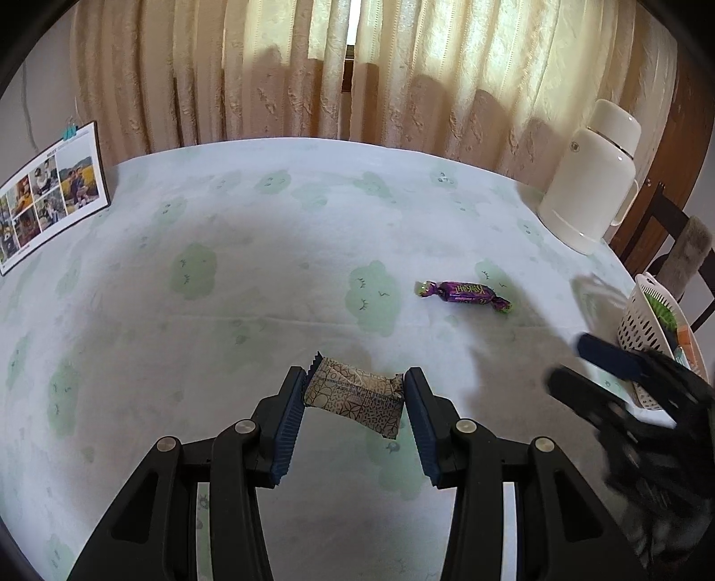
The camera depth at point 410,191 is 12.9 in.
Between point 528,504 and point 414,308, the lens is nearest to point 528,504.
Of point 471,426 and point 342,177, the more distant from the viewpoint is point 342,177.
Of point 340,242 and point 178,324, the one nearer the lens is point 178,324.
